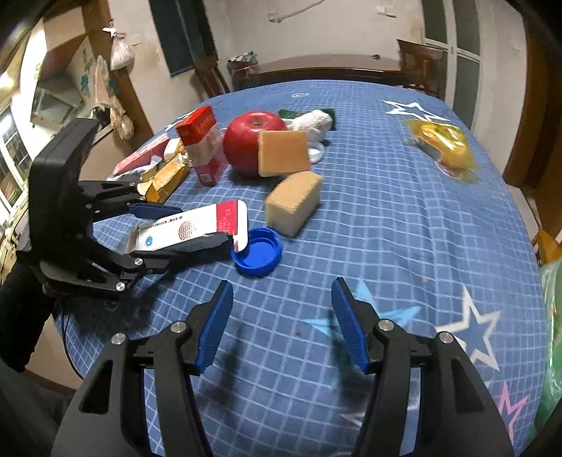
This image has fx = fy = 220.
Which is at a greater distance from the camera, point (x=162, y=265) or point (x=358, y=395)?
point (x=162, y=265)
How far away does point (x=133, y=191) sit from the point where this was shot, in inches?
~7.7 inches
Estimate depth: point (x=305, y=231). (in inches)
~7.2 inches
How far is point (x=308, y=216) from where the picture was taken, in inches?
~7.4 inches
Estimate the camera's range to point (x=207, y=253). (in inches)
~7.2 inches
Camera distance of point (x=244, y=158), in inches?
~8.4 inches
